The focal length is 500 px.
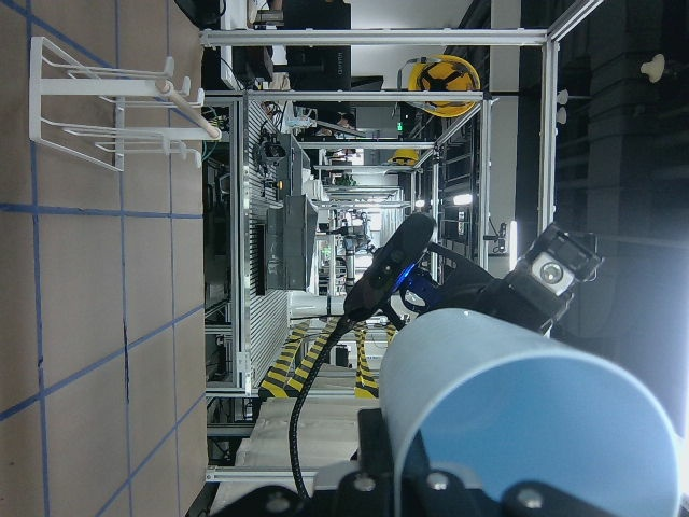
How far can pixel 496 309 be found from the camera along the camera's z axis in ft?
0.794

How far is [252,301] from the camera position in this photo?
2061 mm

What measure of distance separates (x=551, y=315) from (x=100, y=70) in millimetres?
739

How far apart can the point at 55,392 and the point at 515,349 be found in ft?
2.370

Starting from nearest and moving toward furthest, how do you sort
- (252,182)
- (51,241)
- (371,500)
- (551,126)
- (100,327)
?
1. (371,500)
2. (51,241)
3. (100,327)
4. (551,126)
5. (252,182)

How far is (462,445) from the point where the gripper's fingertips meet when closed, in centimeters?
5.6

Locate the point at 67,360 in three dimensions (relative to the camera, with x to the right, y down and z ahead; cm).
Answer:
(-39.9, 14.2, 70.9)

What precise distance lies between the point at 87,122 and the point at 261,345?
5.232ft

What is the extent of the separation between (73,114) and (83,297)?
10.57 inches

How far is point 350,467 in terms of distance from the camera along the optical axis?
12.6 cm

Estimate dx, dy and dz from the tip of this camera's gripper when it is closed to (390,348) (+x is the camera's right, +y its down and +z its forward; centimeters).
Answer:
(0.5, -2.1, 4.6)

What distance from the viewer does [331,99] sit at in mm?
1881

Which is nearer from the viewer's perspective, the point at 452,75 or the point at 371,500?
the point at 371,500

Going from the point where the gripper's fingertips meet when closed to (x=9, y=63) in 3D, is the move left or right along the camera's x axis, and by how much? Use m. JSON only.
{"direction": "left", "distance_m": 0.410}

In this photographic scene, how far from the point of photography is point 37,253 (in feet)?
2.092

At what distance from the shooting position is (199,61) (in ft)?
4.295

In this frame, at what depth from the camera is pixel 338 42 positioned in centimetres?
130.2

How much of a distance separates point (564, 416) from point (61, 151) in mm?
727

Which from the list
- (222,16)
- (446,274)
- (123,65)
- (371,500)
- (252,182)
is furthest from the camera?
(252,182)

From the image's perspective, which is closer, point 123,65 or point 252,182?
point 123,65

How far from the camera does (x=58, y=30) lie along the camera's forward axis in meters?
0.678

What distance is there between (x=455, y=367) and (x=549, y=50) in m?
1.357

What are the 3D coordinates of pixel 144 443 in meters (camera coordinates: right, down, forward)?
(-0.396, 0.357, 0.975)

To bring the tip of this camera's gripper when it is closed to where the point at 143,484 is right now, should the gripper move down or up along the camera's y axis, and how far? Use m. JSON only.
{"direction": "down", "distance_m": 0.378}

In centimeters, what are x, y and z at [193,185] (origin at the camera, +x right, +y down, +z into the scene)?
(-38.8, -18.8, 125.6)

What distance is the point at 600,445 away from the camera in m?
0.163

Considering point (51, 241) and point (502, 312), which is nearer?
point (502, 312)
